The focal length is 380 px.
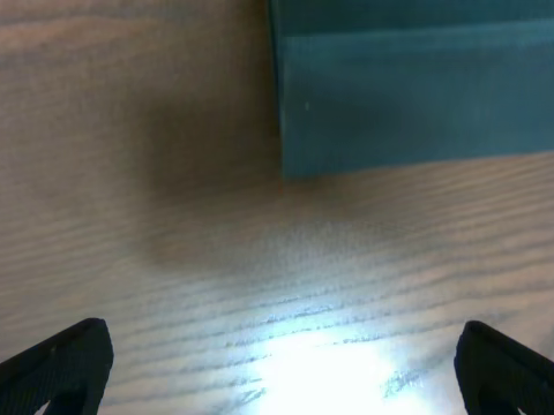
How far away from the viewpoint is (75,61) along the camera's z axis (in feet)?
0.580

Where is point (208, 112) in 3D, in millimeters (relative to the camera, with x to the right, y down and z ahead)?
(-32, -45, 178)

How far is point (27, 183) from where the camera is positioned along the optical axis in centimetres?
17.7

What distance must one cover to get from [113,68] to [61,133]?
0.039 meters

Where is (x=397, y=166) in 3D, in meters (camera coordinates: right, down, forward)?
(0.058, -0.020, 0.180)

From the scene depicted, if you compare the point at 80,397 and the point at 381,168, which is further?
the point at 381,168

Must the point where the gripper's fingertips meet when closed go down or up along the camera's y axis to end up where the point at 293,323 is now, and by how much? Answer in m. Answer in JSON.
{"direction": "down", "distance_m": 0.022}

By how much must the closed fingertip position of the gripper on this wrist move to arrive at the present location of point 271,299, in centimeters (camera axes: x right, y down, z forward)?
(-0.3, 1.0, 8.4)

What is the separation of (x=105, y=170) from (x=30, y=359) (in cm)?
12.0

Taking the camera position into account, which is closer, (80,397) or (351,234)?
(80,397)

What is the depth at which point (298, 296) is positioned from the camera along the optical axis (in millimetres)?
180

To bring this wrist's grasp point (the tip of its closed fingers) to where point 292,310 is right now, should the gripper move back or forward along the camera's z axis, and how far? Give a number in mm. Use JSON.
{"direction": "forward", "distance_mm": 84}

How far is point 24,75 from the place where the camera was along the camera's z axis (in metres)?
0.176

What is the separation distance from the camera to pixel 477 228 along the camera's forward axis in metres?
0.182

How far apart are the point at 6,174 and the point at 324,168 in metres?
0.150

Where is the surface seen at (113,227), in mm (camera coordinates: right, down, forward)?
(-77, 10, 178)

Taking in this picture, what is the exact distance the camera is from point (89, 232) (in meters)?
0.177

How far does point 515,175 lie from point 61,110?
221mm

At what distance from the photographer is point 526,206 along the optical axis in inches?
7.17

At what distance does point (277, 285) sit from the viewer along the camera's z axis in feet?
0.589

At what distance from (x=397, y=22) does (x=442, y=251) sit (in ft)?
0.364

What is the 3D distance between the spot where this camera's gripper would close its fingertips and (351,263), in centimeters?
9.3

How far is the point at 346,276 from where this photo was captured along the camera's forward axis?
7.10 inches

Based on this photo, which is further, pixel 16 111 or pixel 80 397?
pixel 16 111

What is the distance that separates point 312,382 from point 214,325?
0.180 ft
